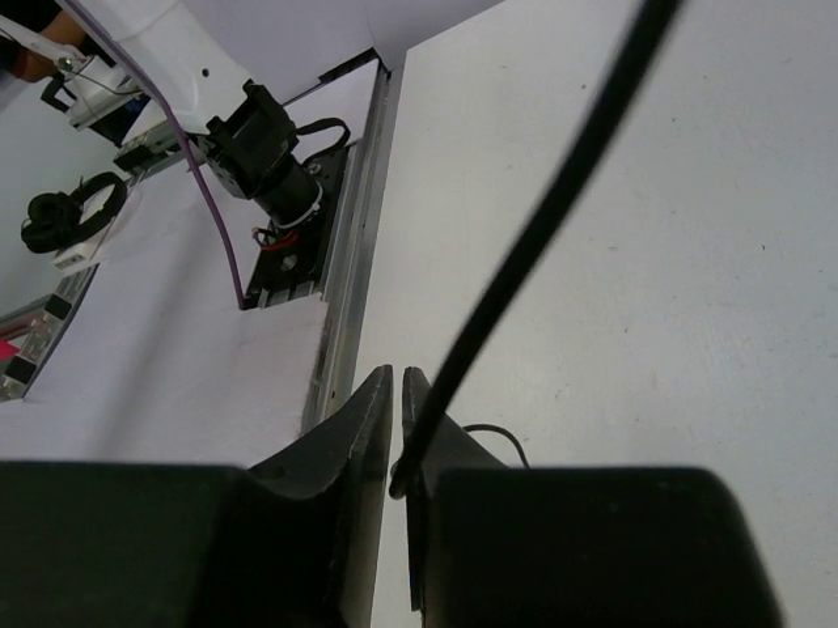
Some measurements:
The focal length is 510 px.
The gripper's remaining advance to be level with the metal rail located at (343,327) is 8 in.
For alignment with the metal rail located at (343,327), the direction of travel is left.
